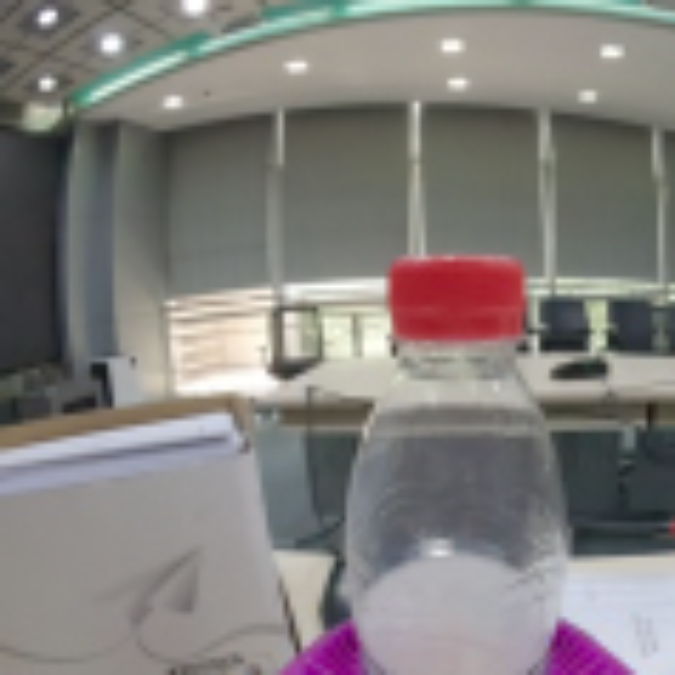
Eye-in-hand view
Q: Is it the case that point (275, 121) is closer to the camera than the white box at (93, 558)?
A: no
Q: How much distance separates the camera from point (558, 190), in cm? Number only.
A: 458.5
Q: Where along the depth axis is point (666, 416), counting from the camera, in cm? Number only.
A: 127.9
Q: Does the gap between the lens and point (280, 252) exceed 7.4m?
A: no
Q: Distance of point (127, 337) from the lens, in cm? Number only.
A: 445.0
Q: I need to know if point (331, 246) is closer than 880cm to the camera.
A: yes
